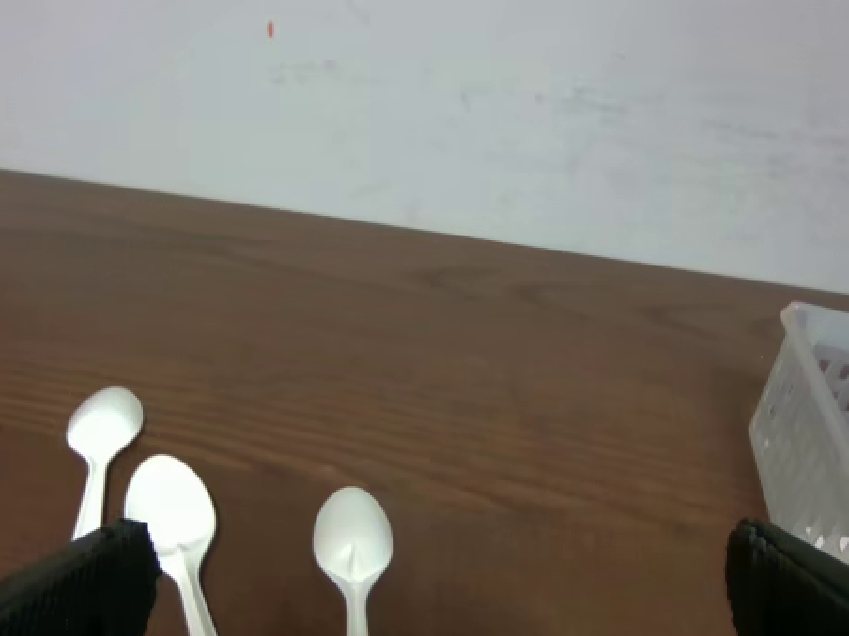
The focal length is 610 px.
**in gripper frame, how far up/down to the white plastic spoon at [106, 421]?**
Down 116 mm.

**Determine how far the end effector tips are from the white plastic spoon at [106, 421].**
Approx. 300 mm.

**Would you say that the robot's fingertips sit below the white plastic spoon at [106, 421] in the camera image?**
Yes.

